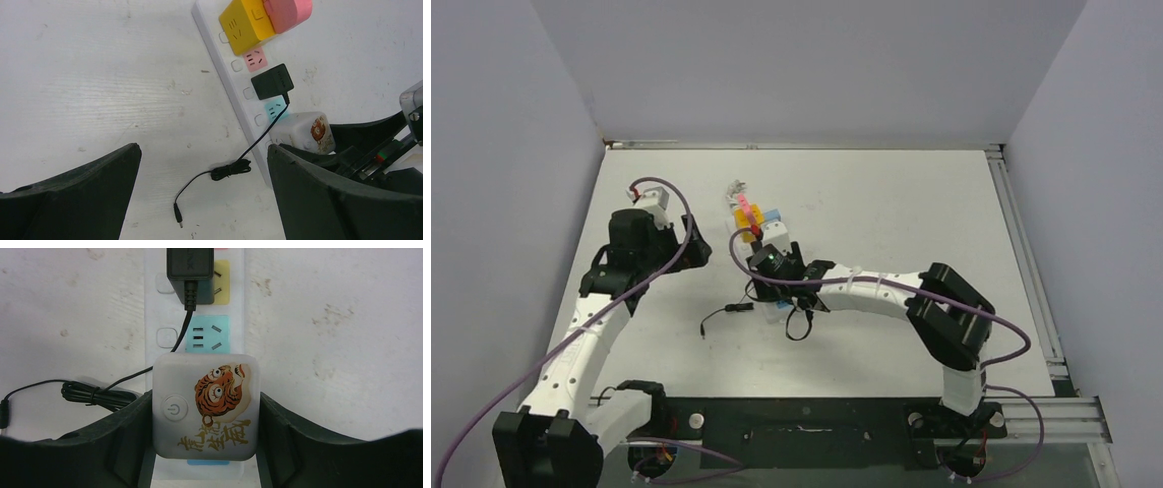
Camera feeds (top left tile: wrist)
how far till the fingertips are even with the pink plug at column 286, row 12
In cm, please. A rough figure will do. 15
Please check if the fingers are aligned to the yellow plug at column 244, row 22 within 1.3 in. No
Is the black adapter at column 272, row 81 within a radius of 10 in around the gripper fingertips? Yes
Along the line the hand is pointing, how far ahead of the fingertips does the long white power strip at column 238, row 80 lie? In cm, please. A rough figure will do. 16
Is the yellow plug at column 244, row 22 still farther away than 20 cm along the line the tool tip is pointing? No
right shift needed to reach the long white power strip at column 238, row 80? Yes
